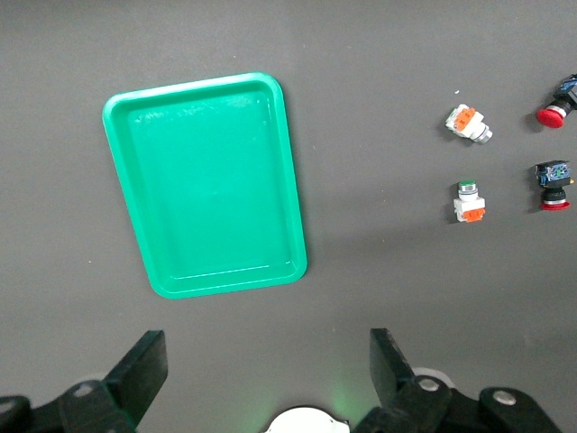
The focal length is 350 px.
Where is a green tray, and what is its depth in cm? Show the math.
Location: (201, 148)
Edges: (189, 83), (221, 293)
Size in the image = sqrt((221 - 189)^2 + (293 - 83)^2) = 212 px
True size ≈ 33.3 cm
Depth = focal length * true size / size in the image = 350 * 33.3 / 212 = 55.0 cm
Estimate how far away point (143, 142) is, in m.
0.538
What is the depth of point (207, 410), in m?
0.698
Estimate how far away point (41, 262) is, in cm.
59.6
